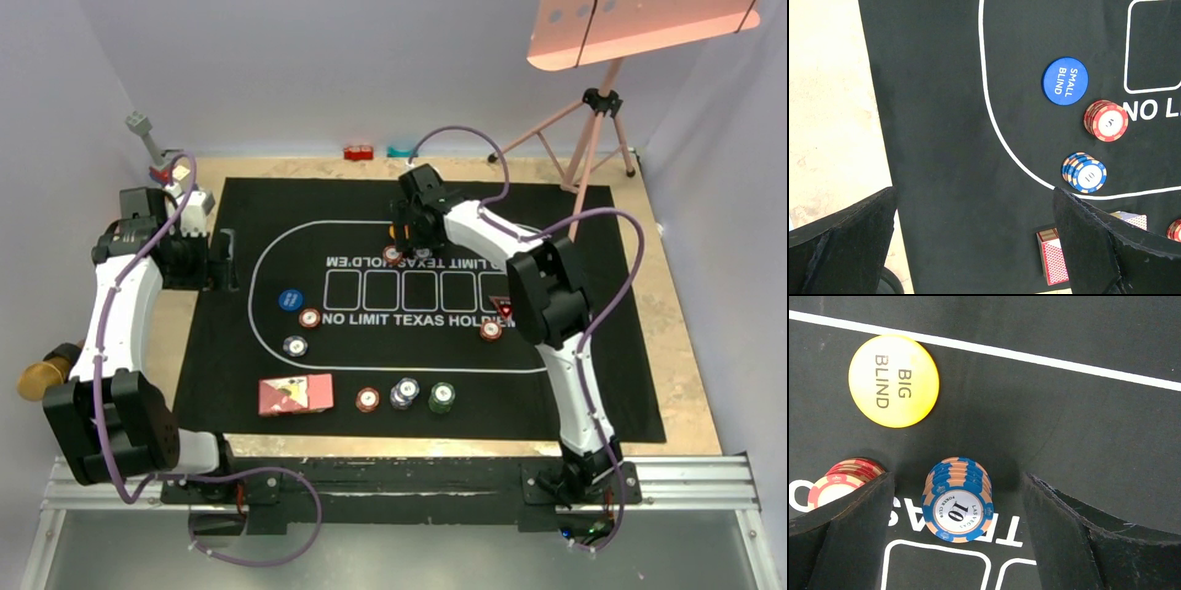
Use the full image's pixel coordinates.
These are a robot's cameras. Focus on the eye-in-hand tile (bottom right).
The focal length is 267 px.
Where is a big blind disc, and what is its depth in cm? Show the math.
Position in the image: (893, 380)
Endpoints: (893, 334), (893, 428)
Apparent span = 428 - 334 = 94 px
True span ≈ 4.8 cm
Depth = focal length * true span / apparent span = 267 * 4.8 / 94 = 13.6 cm
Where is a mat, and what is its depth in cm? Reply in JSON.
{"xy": [1074, 418], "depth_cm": 14.9}
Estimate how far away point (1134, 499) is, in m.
0.163
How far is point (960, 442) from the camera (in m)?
0.154
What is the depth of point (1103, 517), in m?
0.087
